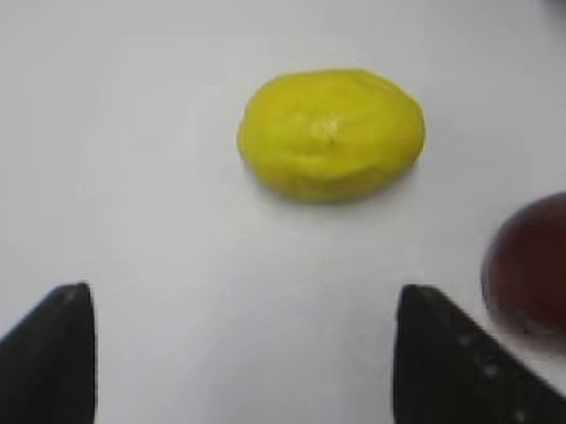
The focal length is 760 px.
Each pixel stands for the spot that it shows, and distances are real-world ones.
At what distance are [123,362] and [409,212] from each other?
0.157 meters

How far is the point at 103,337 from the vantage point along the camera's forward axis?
0.374 metres

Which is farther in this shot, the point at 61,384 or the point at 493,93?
the point at 493,93

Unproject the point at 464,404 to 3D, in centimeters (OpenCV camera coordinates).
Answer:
(2.1, 2.2, 9.4)

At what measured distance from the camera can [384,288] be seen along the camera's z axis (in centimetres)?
37.7

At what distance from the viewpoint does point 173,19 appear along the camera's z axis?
39.9cm

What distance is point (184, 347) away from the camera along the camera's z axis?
1.224 feet

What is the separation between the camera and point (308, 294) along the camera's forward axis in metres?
0.377

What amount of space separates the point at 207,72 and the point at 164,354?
14.4 centimetres

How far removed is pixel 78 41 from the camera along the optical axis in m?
0.397

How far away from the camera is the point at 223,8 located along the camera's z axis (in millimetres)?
400

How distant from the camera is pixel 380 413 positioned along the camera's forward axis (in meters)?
0.369

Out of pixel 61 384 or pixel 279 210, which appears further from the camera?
pixel 279 210

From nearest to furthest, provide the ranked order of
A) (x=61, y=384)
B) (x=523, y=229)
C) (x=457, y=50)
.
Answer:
(x=61, y=384) → (x=523, y=229) → (x=457, y=50)

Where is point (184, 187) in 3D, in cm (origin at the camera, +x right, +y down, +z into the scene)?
(-5.0, -1.2, 38.5)

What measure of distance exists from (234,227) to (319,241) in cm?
4.3

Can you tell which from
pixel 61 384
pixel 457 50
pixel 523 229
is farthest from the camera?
pixel 457 50

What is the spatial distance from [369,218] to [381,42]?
0.093 metres

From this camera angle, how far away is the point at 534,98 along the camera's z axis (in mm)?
392

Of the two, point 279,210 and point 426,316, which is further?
point 279,210

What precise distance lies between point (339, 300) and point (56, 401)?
0.284m

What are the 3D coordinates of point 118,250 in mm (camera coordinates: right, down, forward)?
(-82, 19, 380)

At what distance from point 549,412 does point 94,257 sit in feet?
1.040
